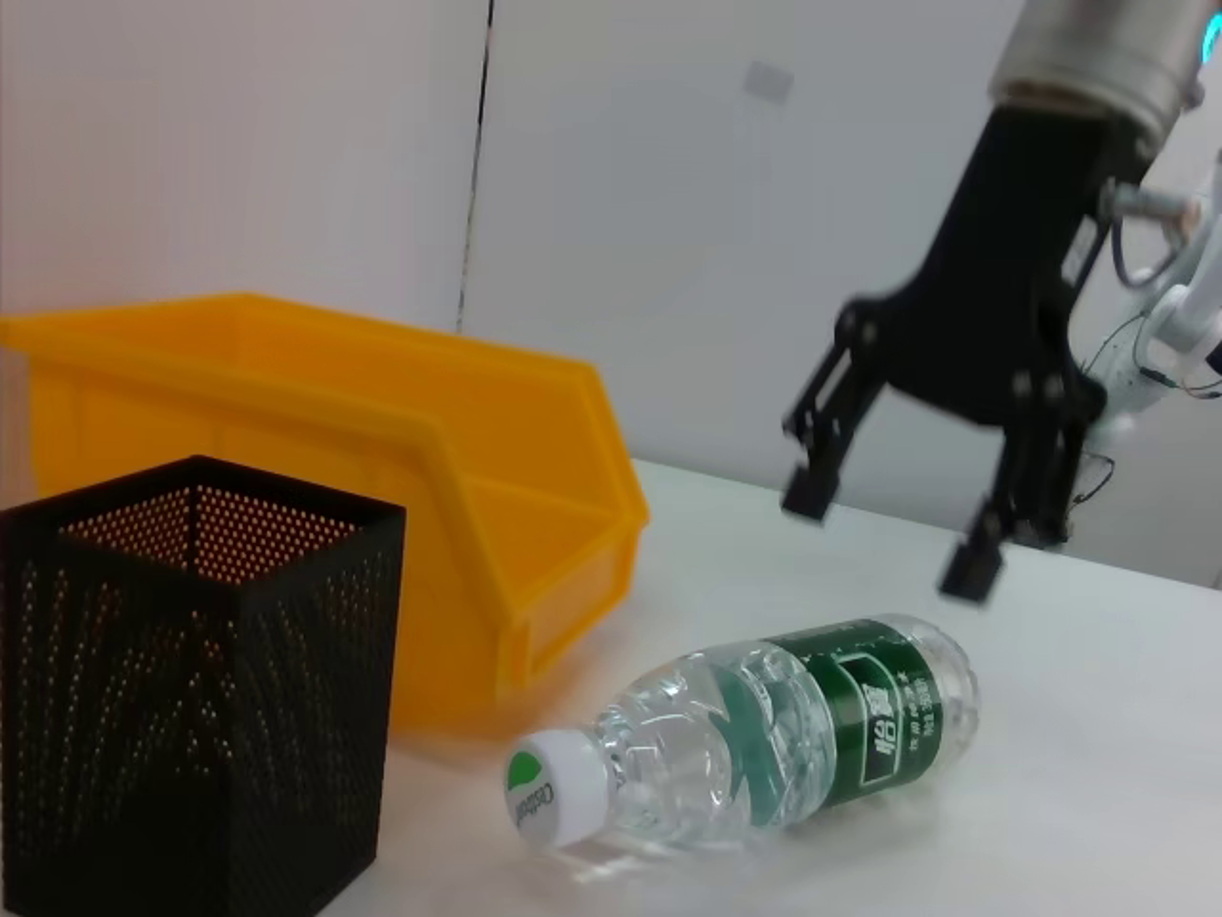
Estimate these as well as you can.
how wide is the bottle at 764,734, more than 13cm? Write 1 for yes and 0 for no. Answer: 0
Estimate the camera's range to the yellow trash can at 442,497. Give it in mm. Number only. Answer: 372
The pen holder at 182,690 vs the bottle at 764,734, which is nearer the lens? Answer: pen holder
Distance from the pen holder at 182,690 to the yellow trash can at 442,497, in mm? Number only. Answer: 123
